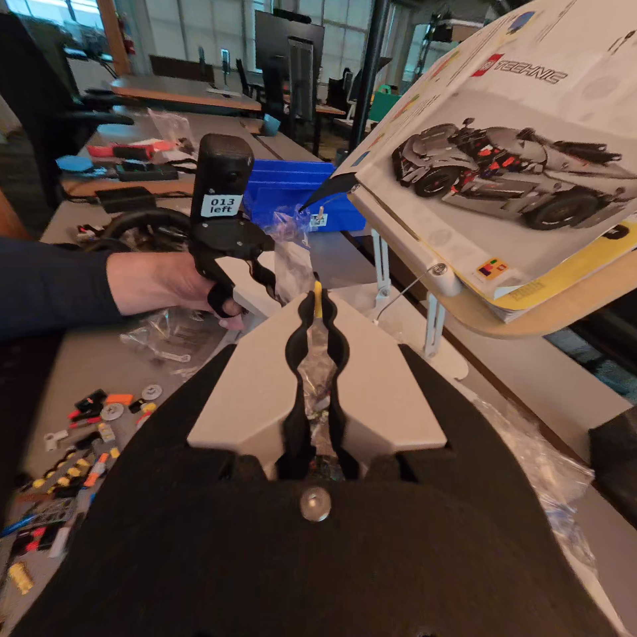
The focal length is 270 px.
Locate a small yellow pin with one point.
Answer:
(317,298)

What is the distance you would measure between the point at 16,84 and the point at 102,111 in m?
0.46

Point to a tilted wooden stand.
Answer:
(537,310)

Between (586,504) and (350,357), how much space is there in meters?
0.36

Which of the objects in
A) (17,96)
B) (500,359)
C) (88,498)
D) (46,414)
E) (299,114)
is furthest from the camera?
(299,114)

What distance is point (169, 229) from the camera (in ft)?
1.62

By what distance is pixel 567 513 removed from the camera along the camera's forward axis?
0.662 feet

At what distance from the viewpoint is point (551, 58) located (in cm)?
23.8

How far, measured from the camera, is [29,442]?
0.801ft

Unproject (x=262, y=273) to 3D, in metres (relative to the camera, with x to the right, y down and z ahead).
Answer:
(-0.055, -0.045, 0.264)

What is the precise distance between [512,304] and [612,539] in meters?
0.27

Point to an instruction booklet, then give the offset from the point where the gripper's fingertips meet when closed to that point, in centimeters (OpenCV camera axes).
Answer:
(517, 144), offset (17.0, -13.5, 7.7)

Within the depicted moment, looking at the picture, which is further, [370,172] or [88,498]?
[370,172]

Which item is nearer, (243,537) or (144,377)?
(243,537)

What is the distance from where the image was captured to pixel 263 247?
28.3 centimetres

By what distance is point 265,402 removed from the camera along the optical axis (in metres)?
0.07

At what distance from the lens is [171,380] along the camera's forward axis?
0.31 m

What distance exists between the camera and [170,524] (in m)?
0.05

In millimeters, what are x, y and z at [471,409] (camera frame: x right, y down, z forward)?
(41, 25, 72)

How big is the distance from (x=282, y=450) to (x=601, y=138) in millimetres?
297
